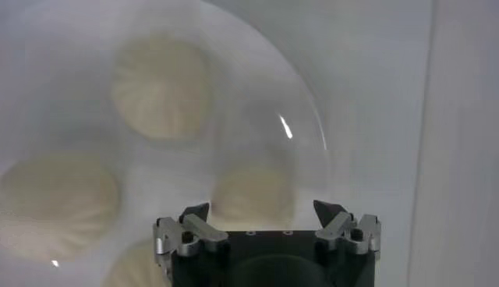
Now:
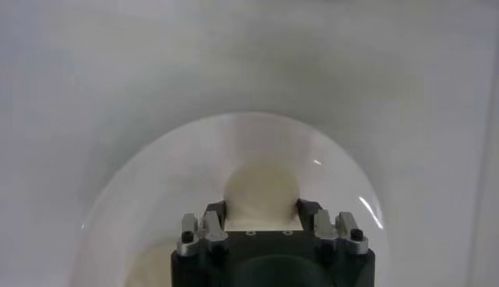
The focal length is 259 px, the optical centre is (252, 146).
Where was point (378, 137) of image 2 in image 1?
[320, 43]
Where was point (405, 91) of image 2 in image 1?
out of view
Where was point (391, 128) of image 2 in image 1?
[335, 34]
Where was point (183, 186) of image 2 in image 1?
[73, 81]
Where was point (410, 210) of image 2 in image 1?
[357, 128]
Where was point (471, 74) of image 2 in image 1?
out of view
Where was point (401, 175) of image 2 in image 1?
[346, 88]
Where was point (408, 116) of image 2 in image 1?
[354, 22]
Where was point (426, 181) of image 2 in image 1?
[375, 97]
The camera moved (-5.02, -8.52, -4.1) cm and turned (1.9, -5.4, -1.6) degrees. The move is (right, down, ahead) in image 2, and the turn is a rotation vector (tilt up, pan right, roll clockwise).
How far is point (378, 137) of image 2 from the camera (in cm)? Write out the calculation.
Same point in image 1: (320, 43)
Lens distortion: small
With the camera's turn undone = (320, 43) rotated by (-1.9, 5.4, 1.6) degrees = (349, 52)
Parallax in y = 52 - 137 = -85 px
Pixels from centre = 52 - 146 = -94 px
Depth = (focal length * move down - pixels from centre * move ahead) / parallax = (259 * (-8.52) - (-94) * (-4.1)) / (-85) = (-2206.68 - 385.4) / (-85) = -2592.08 / (-85) = 30.5 cm
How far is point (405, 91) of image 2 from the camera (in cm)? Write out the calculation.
Same point in image 1: out of view, so can't triangulate
Estimated depth ≈ 31.1 cm
